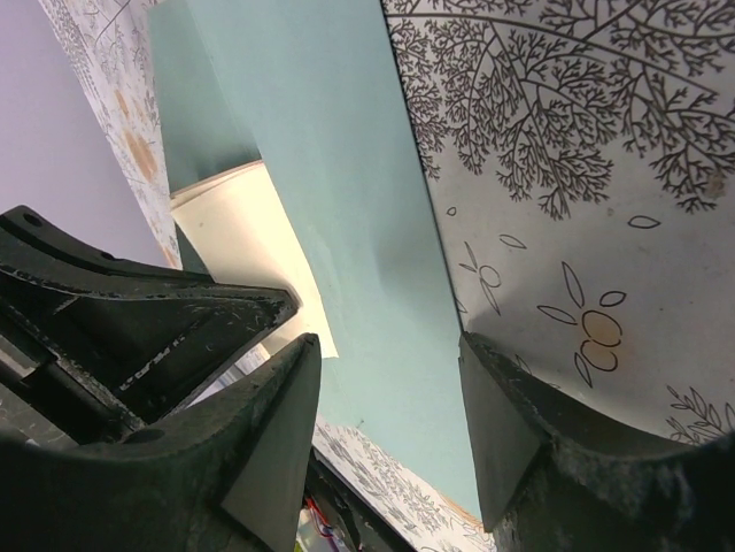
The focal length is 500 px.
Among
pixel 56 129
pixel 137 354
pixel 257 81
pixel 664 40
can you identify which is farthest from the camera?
pixel 56 129

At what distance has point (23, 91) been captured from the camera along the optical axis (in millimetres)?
538

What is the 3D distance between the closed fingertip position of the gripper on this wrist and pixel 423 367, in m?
0.037

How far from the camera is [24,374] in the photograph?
18.3 centimetres

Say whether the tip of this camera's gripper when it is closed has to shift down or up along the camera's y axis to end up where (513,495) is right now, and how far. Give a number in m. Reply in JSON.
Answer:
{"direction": "down", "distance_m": 0.018}

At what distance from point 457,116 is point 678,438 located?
0.278ft

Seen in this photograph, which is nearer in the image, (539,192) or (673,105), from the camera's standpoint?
(673,105)

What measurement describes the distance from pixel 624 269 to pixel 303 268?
0.482ft

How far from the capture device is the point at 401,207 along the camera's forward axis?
14.4 cm

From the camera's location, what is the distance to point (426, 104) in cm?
11.7

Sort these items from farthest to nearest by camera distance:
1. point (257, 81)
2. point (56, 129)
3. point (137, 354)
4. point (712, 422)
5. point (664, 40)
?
point (56, 129) > point (137, 354) > point (257, 81) > point (712, 422) > point (664, 40)

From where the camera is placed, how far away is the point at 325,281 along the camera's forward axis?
0.211 metres

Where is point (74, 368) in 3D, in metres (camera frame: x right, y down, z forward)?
(-0.111, 0.035, 0.193)

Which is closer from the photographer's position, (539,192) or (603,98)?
(603,98)

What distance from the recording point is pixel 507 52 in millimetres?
93

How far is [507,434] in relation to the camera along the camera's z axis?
8.9 centimetres

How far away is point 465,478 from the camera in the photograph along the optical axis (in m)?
0.197

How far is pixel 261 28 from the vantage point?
0.158 metres

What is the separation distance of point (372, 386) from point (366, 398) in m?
0.016

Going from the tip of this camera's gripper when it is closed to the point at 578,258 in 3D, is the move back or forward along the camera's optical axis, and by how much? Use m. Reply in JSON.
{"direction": "back", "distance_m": 0.047}

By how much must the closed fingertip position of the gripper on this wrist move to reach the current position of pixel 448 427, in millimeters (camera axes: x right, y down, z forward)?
(24, 38, 39)

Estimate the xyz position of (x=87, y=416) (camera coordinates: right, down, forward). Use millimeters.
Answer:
(-111, 56, 202)

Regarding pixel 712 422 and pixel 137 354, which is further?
pixel 137 354

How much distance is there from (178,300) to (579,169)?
169 millimetres

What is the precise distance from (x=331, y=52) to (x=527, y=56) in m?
0.063

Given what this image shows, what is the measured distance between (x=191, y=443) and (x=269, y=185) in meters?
0.145

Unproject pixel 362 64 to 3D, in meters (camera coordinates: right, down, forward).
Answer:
(-0.001, -0.054, 0.128)
